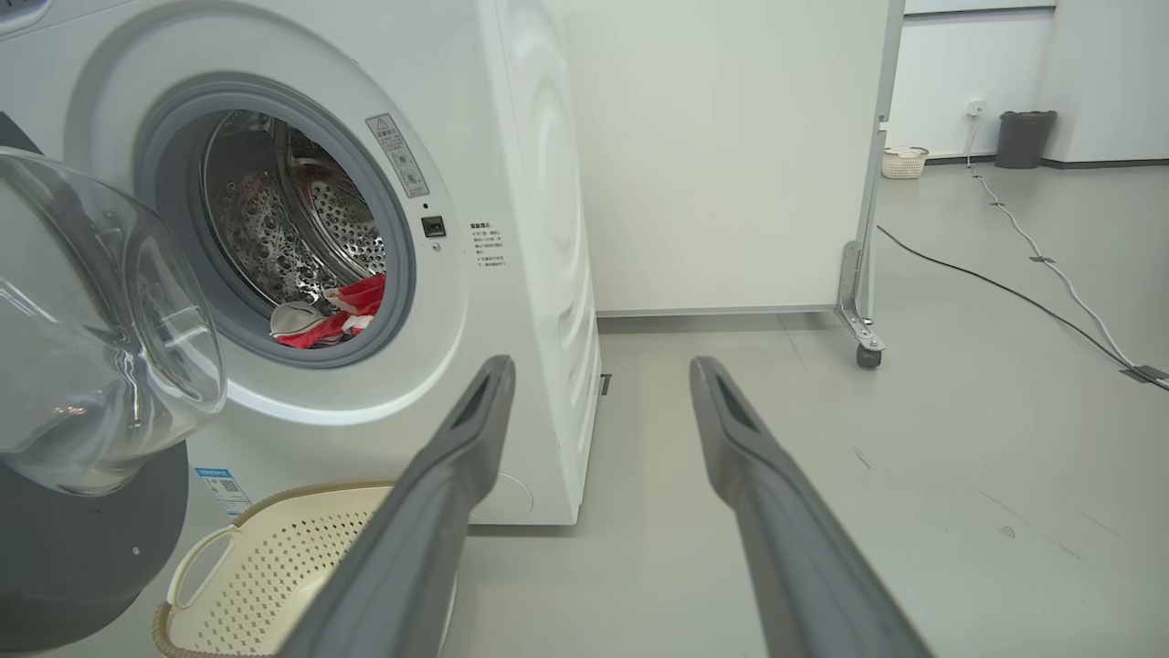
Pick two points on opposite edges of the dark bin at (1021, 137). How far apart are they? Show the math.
True span ≈ 24.2 cm
Opposite edges: (998, 135), (1046, 141)
Apparent span = √((1046 − 998)² + (141 − 135)²) = 48 px
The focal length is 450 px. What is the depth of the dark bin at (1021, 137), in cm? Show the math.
Distance = focal length × true span / apparent span = 450 × 24.2 / 48 = 226.9 cm
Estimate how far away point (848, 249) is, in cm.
96.4
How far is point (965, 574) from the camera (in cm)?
52.1
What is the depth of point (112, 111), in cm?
43.3
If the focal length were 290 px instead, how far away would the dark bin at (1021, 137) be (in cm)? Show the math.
Distance = focal length × true span / apparent span = 290 × 24.2 / 48 = 146.2 cm
